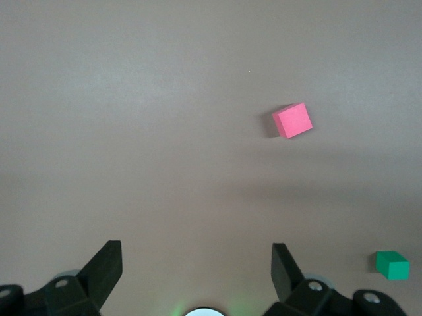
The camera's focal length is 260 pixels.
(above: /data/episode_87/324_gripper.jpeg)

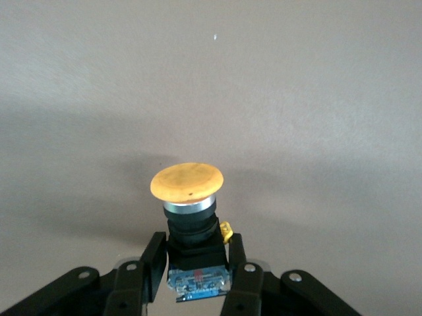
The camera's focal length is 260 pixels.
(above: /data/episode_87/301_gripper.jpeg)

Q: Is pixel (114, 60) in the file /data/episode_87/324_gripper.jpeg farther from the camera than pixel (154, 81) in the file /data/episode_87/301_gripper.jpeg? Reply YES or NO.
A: YES
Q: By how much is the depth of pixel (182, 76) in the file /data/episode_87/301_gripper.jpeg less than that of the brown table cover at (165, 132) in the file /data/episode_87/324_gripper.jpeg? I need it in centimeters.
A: 41.8 cm
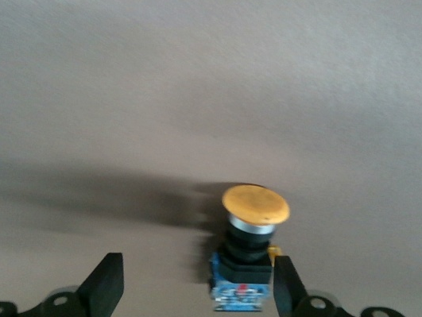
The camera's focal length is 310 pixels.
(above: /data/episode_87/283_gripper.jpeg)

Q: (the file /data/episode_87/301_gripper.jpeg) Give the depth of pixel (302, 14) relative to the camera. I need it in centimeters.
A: 19.9 cm
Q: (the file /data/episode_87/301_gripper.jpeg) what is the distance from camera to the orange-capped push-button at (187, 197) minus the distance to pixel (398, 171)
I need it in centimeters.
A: -10.2 cm
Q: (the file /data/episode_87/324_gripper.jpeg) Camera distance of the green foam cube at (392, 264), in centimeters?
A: 62.3 cm
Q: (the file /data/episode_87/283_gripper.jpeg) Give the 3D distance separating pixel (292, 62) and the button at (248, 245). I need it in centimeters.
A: 10.6 cm
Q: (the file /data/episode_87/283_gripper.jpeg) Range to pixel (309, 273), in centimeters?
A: 22.5 cm
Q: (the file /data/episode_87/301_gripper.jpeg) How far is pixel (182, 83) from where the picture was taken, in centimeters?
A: 19.9 cm
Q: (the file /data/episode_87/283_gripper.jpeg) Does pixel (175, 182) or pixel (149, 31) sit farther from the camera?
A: Pixel (175, 182)
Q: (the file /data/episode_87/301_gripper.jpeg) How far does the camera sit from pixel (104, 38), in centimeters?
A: 19.0 cm
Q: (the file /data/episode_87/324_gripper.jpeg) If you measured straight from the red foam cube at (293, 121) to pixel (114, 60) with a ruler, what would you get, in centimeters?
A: 42.7 cm
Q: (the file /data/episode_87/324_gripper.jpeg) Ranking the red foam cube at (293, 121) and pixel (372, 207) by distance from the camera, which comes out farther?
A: Pixel (372, 207)
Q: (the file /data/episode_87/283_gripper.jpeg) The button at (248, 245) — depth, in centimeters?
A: 17.1 cm
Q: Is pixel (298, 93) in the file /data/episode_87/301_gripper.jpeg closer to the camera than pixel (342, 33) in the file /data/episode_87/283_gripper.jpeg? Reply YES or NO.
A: NO
